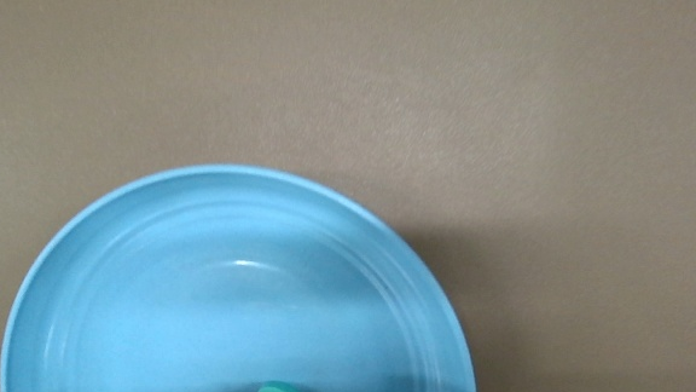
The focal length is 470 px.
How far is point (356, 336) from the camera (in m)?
0.201
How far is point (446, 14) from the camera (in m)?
0.185
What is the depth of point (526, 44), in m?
0.184
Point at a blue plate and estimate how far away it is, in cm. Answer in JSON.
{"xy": [104, 249], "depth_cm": 20.0}
